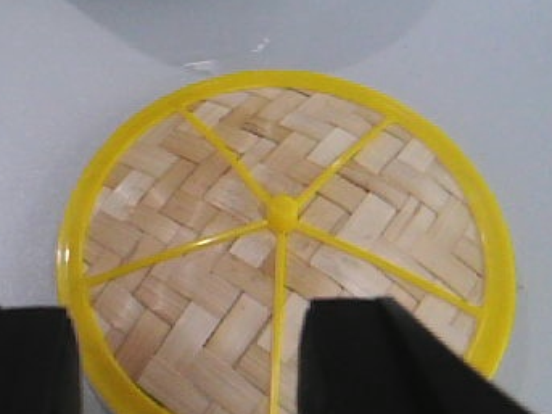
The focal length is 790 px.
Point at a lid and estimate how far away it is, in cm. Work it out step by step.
Position in the image: (256, 195)
Opposite edges: (92, 383), (460, 152)
Apparent size = √((460 - 92)² + (383 - 152)²) = 434 px
True size ≈ 22.1 cm
Depth = focal length × true size / apparent size = 790 × 22.1 / 434 = 40.2 cm
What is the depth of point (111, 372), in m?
0.356
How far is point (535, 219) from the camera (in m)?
0.417
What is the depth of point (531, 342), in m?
0.380
